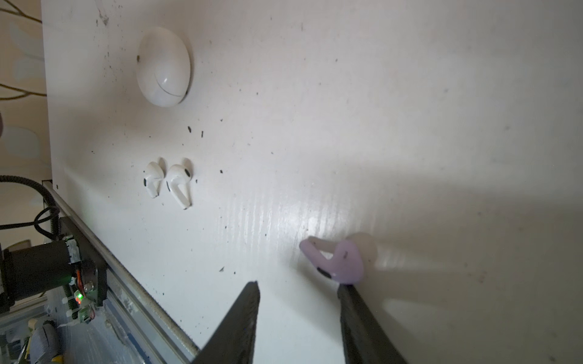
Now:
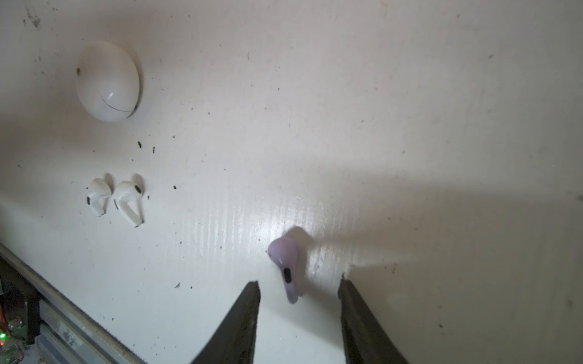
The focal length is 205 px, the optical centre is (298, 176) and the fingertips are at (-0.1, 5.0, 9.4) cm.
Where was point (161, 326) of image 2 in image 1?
[205, 307]
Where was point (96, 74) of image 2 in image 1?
[153, 59]
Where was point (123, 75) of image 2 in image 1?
[176, 60]
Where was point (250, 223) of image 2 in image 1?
[298, 211]
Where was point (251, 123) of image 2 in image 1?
[302, 101]
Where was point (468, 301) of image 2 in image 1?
out of view
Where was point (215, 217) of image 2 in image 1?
[260, 203]
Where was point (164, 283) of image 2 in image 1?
[209, 266]
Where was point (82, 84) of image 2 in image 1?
[141, 70]
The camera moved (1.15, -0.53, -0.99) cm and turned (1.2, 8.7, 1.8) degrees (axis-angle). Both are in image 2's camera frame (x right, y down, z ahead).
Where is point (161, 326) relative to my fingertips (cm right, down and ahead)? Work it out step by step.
In image 1: (205, 307)
Lens distortion: small
Corrected for the turn = (205, 307) rotated by (-1.2, -8.7, -1.8) degrees = (167, 329)
Parallax in x = 167 - 161 = 6 px, too small to triangulate
Depth: about 15.6 cm
Right of the camera: about -10.5 cm
Down from the camera: about 10.8 cm
Offset = (right, down, depth) - fingertips = (-10.5, 10.8, 15.6) - (-0.1, 5.0, 9.4) = (-10.4, 5.8, 6.2) cm
If I closed now, would that point be between the fingertips? no
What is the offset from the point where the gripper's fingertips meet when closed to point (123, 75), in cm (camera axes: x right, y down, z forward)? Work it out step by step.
In image 1: (176, 60)
Lens distortion: small
Corrected for the turn = (176, 60) rotated by (-1.2, -8.7, -1.8) degrees = (127, 58)
Parallax in y = 58 - 75 = -17 px
Pixels from centre = 58 - 176 = -118 px
Depth = (focal length * move down - pixels from centre * move ahead) / parallax = (205 * (-0.53) - (-118) * (-0.99)) / (-17) = (-108.65 - 116.82) / (-17) = -225.47 / (-17) = 13.3 cm
Right of the camera: about -11.5 cm
Down from the camera: about -6.2 cm
Offset = (right, down, depth) - fingertips = (-11.5, -6.2, 13.3) - (-0.1, 5.0, 9.4) = (-11.4, -11.2, 3.9) cm
If I closed now, would that point be between the fingertips? no
